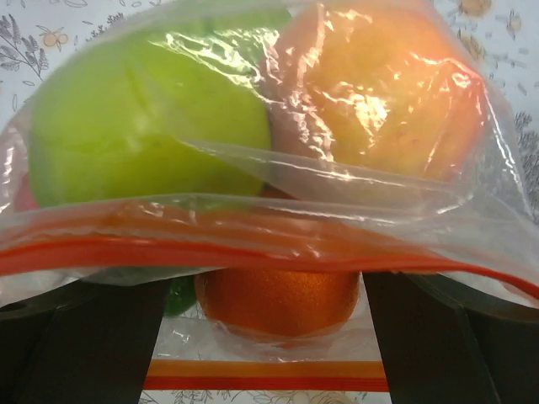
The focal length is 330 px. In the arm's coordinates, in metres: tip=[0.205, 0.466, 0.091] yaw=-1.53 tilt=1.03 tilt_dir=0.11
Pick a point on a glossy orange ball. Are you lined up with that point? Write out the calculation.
Glossy orange ball: at (278, 301)
Spot straight below the gripper: (280, 251)
Offset right in the image: about 0.007 m
Offset up in the image: about -0.021 m
Image right, in the arm's axes = (cos(yaw), sin(yaw)) = (cos(-1.53), sin(-1.53)) = (0.041, -0.999)
Image up, in the arm's axes = (-sin(yaw), cos(yaw)) = (0.999, 0.041)
Move = offset right * image right + offset up * image up = 0.007 * (0.041, -0.999) + (-0.021) * (0.999, 0.041) = (-0.021, -0.008) m
Goal = tip + move = (0.205, 0.466) + (-0.021, -0.008) = (0.184, 0.458) m
Distance to move = sqrt((-0.021)^2 + (-0.008)^2) = 0.022 m
Lined up (within 0.02 m)? 0.022 >= 0.02, so no
